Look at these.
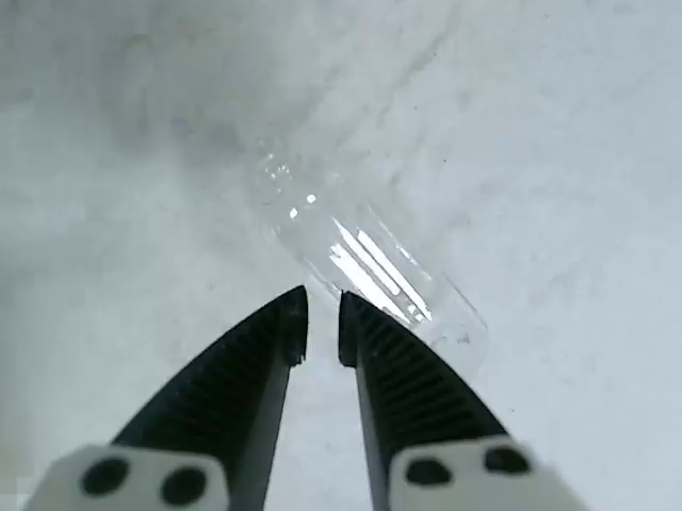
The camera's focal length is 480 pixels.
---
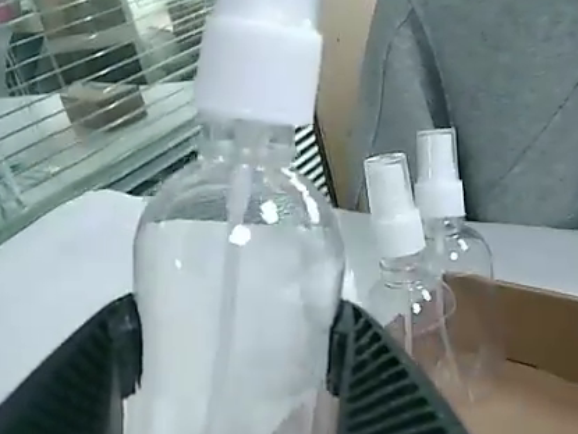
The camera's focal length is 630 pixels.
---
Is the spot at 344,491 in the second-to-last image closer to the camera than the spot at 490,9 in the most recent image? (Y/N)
Y
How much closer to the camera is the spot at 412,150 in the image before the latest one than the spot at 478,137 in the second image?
29.2 cm
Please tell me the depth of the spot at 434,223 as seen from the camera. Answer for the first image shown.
~22.5 cm
